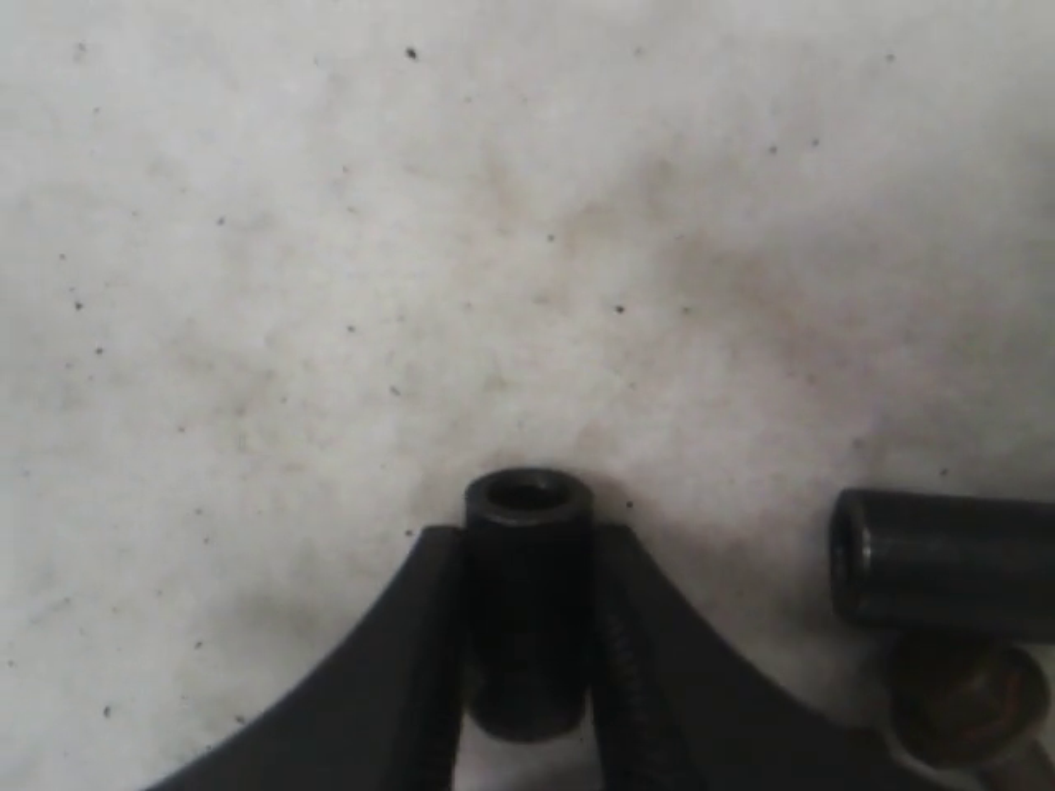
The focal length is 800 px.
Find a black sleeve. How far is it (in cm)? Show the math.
Location: (525, 595)
Endpoints: (529, 468), (529, 742)
Size in pixels = 742 − 468 = 274 px
True size ≈ 3.6 cm
Depth = focal length × true size / size in pixels = 800 × 3.6 / 274 = 10.5 cm
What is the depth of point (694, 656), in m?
0.081
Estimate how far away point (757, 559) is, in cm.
11.7
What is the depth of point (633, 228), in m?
0.110
